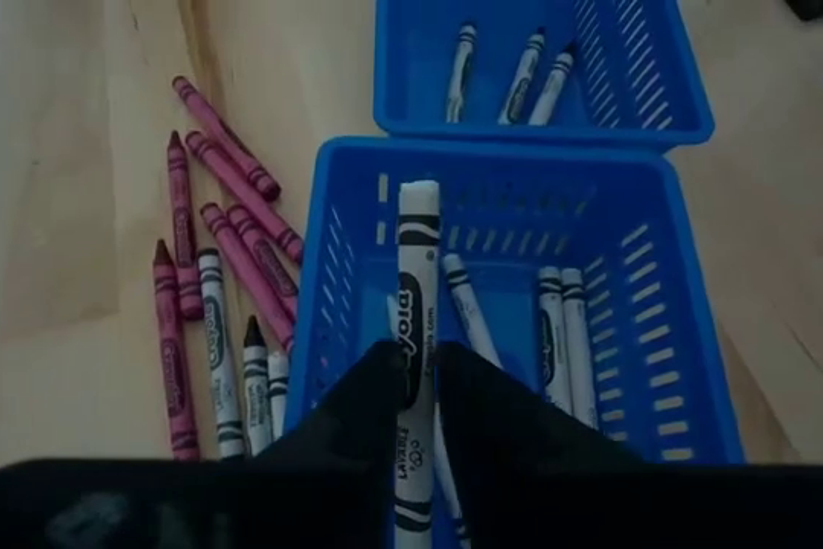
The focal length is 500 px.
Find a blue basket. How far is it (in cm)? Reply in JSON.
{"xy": [633, 104], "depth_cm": 19.8}
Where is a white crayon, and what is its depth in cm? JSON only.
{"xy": [575, 307], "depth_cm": 18.5}
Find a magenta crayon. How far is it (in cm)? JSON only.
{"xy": [256, 174], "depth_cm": 21.2}
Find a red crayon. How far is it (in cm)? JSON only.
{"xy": [284, 235], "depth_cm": 20.1}
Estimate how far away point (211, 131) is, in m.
0.222
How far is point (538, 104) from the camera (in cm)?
22.7
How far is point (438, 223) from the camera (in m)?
0.105
